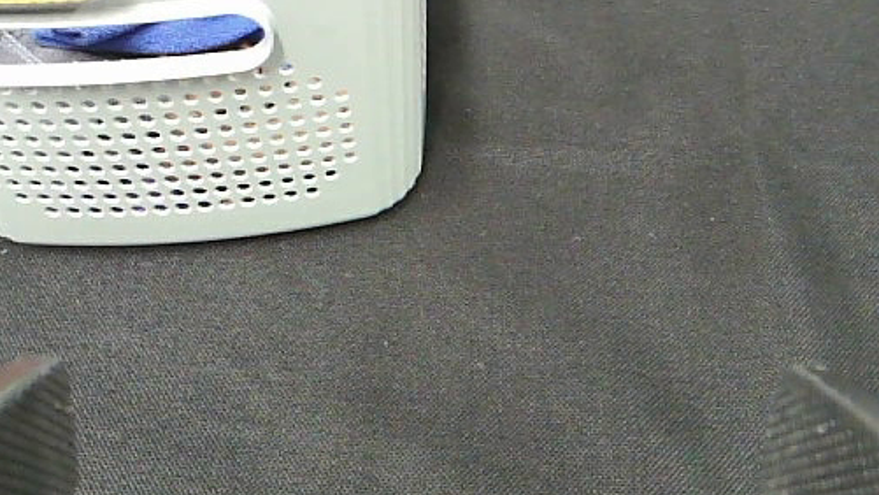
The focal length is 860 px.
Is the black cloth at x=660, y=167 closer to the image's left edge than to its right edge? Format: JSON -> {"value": "no"}
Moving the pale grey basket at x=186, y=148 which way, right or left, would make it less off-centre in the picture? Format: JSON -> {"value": "right"}
